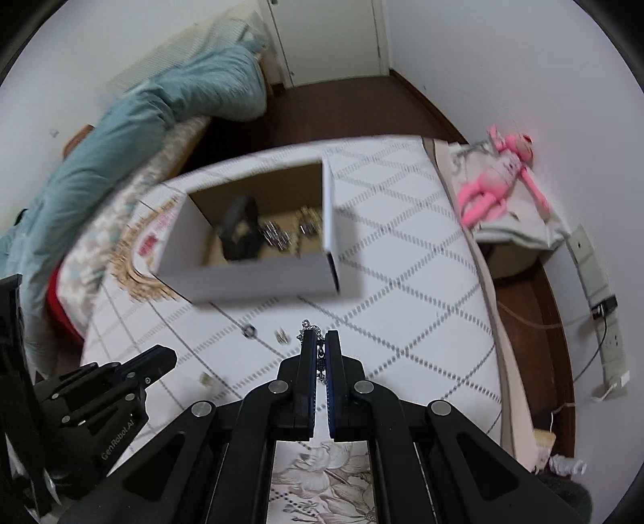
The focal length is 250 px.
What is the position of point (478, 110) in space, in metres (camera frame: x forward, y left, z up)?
(0.676, -0.631, 0.652)

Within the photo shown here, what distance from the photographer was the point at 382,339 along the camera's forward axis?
209 millimetres

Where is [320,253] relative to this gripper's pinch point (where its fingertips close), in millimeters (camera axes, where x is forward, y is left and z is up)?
(51, 0, 52)

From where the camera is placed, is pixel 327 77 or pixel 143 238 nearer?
pixel 143 238

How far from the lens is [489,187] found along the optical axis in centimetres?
55.4

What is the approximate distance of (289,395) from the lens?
73 mm

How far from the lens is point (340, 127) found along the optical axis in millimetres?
1180

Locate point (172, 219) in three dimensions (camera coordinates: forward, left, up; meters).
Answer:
(0.239, 0.165, 0.061)

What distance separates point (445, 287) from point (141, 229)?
1.573 ft

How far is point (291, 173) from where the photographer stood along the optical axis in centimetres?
24.9

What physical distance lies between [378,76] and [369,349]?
2294 mm

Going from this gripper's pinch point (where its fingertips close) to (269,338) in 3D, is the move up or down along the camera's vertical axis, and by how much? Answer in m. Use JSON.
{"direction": "down", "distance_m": 0.025}

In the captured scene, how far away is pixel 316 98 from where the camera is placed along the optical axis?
1.467m

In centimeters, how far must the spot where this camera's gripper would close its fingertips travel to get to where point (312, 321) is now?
10.1

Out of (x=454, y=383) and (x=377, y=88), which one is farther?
(x=377, y=88)

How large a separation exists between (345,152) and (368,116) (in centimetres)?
115.2

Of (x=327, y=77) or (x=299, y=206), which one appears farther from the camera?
(x=327, y=77)

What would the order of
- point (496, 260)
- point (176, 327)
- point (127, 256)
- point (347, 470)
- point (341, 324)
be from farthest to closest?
point (496, 260) → point (127, 256) → point (176, 327) → point (341, 324) → point (347, 470)

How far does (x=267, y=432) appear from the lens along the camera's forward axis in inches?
2.18

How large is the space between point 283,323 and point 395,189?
0.210 metres

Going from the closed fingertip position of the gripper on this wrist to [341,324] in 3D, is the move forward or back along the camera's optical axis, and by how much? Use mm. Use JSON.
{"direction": "forward", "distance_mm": 93}

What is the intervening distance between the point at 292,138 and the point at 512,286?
1.233m

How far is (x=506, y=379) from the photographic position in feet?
0.580

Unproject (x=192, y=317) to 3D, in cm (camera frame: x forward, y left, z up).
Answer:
(25.4, 14.5, -4.9)

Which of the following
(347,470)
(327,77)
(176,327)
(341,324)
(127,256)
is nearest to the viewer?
(347,470)

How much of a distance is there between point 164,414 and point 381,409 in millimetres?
259

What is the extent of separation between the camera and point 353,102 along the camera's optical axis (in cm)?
134.4
